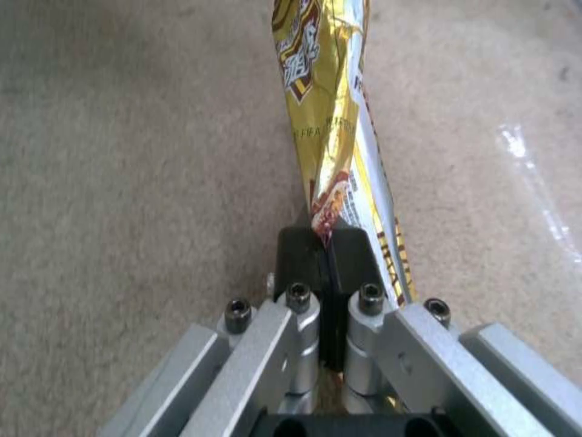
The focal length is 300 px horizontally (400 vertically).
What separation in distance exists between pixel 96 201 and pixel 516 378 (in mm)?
161

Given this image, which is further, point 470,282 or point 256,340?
point 470,282

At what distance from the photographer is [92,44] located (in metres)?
0.166

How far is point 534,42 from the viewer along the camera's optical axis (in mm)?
399

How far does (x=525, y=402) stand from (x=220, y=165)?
145mm

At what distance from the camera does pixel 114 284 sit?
126 mm

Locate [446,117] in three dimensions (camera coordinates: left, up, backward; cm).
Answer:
(-13.6, 6.7, -26.0)

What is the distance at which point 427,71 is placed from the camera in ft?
0.911

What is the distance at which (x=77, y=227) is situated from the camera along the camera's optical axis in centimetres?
12.9

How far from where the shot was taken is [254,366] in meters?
0.069

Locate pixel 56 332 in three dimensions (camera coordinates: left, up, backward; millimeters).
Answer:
(92, -33, -113)

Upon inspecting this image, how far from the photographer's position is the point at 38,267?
119 mm

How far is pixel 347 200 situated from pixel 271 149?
0.226ft

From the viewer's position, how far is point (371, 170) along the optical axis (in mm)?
135

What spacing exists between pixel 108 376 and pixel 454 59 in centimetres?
35.5

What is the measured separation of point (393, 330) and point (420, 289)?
108mm

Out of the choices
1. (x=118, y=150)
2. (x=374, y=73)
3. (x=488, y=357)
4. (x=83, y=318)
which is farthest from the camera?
(x=374, y=73)

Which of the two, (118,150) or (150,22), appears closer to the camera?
(118,150)

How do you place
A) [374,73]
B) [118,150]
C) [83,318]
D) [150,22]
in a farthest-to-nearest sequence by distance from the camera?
[374,73]
[150,22]
[118,150]
[83,318]

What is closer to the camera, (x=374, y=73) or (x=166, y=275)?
(x=166, y=275)

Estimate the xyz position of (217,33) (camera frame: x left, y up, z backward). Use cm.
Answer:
(5.2, 9.6, -20.3)

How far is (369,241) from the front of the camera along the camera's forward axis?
0.387 ft

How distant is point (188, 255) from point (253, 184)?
4.7 cm
